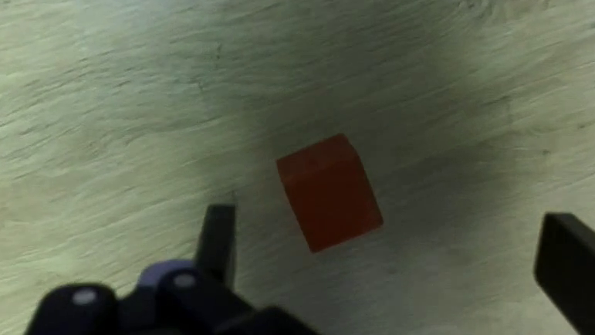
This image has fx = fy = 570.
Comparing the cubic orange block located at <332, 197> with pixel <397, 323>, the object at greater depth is pixel <397, 323>.
